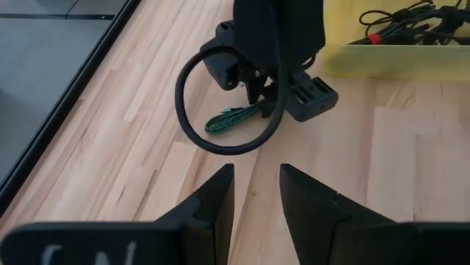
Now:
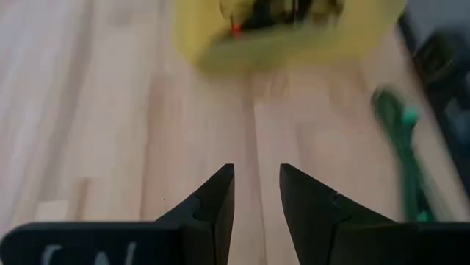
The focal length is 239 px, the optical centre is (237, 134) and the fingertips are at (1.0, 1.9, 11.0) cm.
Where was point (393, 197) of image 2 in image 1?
out of view
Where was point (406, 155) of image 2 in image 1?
out of view
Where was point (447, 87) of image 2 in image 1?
out of view
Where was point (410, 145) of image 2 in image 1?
out of view
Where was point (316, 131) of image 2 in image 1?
[434, 145]
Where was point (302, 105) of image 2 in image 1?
[427, 120]
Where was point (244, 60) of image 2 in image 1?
[372, 66]
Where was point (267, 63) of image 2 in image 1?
[395, 73]
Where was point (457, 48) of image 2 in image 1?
out of view
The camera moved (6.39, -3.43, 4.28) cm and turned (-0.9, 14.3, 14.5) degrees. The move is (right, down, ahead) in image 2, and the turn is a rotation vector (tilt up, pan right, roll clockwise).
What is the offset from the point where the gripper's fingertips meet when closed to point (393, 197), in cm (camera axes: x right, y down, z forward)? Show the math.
Same point in image 1: out of view, so can't triangulate
Estimated depth ≈ 24.1 cm
Right of the camera ≈ 16.0 cm
Down from the camera ≈ 6.4 cm
From the fingertips = (right, down, depth) - fingertips = (16.0, 6.4, 24.1) - (1.0, 1.9, 11.0) = (15.0, 4.5, 13.1) cm
Would closing now pinch that exact spot? no
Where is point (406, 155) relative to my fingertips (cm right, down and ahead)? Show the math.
Same point in image 1: out of view, so can't triangulate
Estimated depth ≈ 24.6 cm
Right of the camera ≈ 17.7 cm
Down from the camera ≈ 2.2 cm
From the fingertips = (right, down, depth) - fingertips = (17.7, 2.2, 24.6) - (1.0, 1.9, 11.0) = (16.7, 0.3, 13.6) cm
Would closing now pinch that exact spot? no
